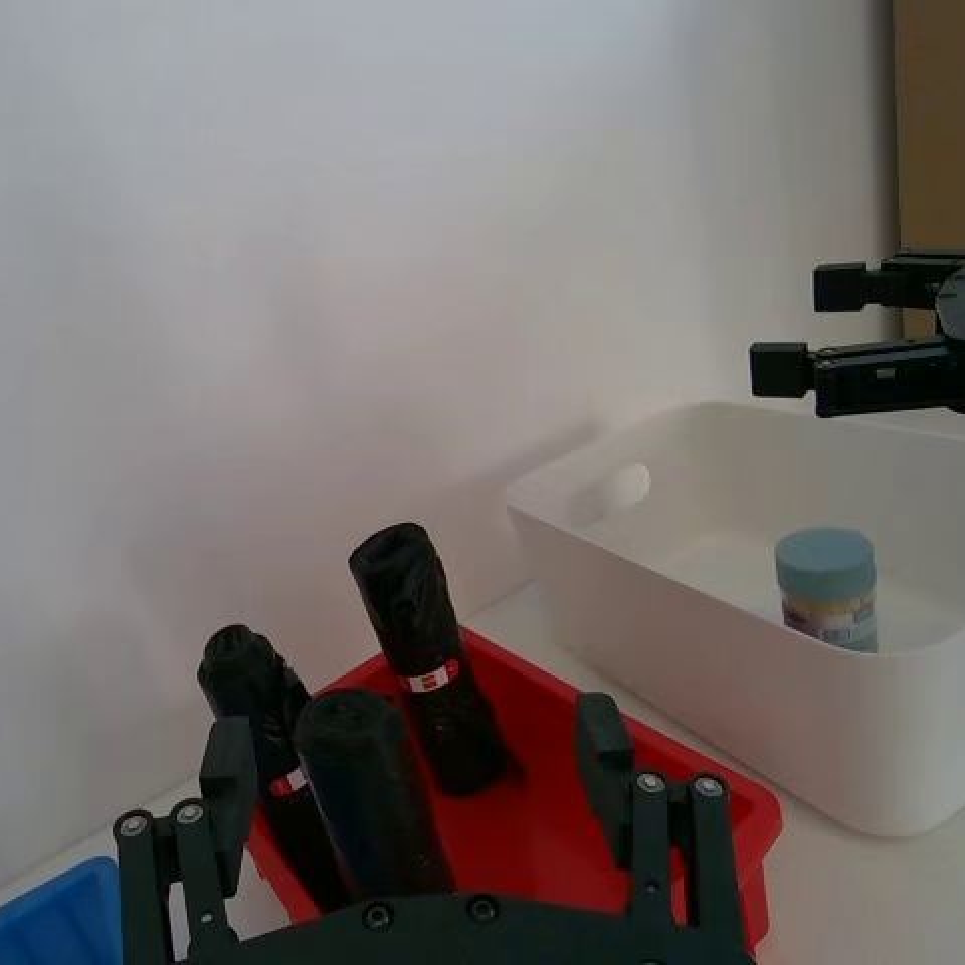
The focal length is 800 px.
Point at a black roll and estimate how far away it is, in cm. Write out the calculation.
Position in the image: (399, 571)
Edges: (395, 673), (462, 647)
Size in pixels = √((462 − 395)² + (673 − 647)²) = 72 px
Actual size ≈ 3.8 cm
Distance from the camera = focal length × actual size ÷ size in pixels = 800 × 3.8 ÷ 72 = 42.2 cm
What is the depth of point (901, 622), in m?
0.482
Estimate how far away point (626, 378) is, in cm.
66.9
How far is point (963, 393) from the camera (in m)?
0.239
